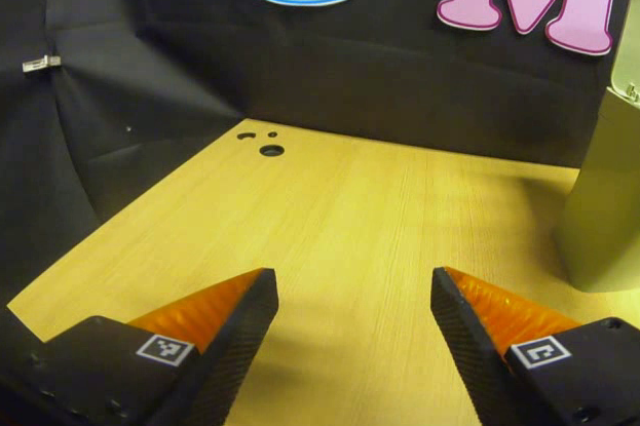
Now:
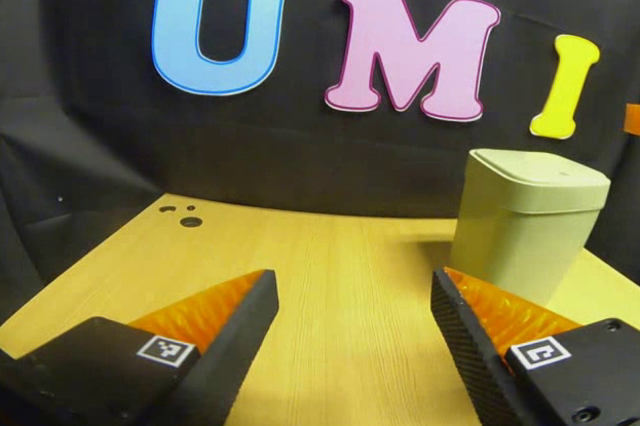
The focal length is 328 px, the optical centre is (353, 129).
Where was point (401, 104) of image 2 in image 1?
[524, 25]
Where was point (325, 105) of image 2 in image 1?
[437, 19]
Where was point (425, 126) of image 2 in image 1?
[550, 55]
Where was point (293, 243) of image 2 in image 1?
[385, 183]
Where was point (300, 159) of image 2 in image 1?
[404, 84]
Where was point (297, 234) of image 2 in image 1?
[393, 171]
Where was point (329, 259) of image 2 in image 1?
[427, 202]
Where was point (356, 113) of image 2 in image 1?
[473, 32]
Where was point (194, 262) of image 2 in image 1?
[268, 201]
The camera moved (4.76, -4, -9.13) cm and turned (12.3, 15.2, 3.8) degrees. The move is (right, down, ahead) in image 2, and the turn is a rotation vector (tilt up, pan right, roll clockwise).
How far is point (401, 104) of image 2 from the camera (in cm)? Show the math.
Same point in image 1: (524, 25)
Lens distortion: too large to triangulate
Depth ≈ 70.3 cm
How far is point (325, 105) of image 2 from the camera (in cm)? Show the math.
Same point in image 1: (437, 19)
Lens distortion: too large to triangulate
Depth ≈ 70.0 cm
